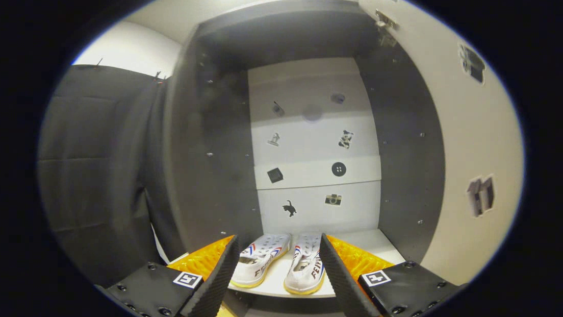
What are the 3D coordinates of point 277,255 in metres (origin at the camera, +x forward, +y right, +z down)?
(0.274, -0.008, 0.216)

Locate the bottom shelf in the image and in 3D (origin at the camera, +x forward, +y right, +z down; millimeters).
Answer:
[374,244], at (285, 211, 217)

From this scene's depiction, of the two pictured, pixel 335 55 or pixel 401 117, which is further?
pixel 335 55

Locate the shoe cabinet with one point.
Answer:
[303, 27]

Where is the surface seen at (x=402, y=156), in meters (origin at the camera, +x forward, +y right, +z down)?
(0.261, 0.231, -0.009)

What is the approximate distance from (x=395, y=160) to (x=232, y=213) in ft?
1.155

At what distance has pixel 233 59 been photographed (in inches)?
14.51

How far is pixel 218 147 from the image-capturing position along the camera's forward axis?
0.286 meters

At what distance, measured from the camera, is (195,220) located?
0.631 ft

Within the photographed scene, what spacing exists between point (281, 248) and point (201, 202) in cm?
19.6

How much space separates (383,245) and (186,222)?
385 mm

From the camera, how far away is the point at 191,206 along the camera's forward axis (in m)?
0.193

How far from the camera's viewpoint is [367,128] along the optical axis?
15.43 inches

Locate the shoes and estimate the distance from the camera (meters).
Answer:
(263, 259), 0.230 meters

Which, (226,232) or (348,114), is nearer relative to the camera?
(226,232)

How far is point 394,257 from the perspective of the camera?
0.212m

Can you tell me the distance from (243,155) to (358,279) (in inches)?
14.09

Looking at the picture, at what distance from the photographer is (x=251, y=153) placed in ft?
1.416

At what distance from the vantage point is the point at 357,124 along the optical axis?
398 millimetres

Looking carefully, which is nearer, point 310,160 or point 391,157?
point 391,157
